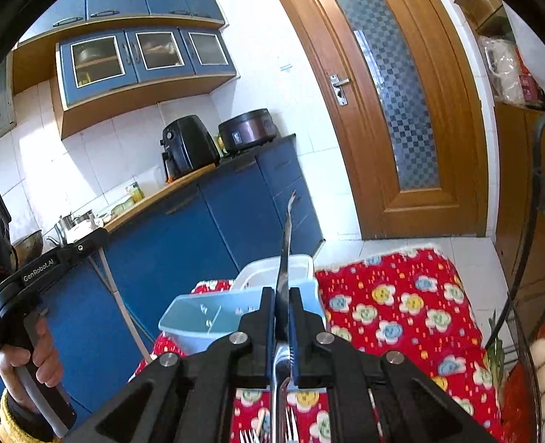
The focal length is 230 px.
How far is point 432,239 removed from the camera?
3.774ft

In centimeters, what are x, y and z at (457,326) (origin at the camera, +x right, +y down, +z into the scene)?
(24.5, 13.3, 20.2)

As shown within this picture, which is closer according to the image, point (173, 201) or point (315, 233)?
point (173, 201)

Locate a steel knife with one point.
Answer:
[286,235]

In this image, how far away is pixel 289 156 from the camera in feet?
4.380

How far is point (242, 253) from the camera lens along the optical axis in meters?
0.981

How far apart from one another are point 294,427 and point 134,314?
0.609 m

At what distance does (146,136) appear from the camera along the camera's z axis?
1110mm

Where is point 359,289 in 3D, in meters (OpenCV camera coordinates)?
(0.146, 0.113, 0.349)

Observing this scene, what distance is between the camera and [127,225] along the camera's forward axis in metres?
0.588

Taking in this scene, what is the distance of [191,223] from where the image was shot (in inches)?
30.87

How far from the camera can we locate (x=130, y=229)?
1.957ft

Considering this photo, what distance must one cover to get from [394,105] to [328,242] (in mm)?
1027

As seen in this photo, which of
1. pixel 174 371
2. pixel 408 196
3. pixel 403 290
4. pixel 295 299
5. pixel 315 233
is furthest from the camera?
pixel 315 233

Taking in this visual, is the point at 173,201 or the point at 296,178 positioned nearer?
the point at 173,201

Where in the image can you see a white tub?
(275,272)

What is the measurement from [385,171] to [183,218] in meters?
1.056

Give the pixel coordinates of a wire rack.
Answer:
(538, 313)

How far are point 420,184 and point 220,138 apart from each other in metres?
1.253

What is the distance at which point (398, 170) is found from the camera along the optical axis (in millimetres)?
1113

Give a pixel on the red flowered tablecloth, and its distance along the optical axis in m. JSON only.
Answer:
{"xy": [401, 313], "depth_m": 0.273}
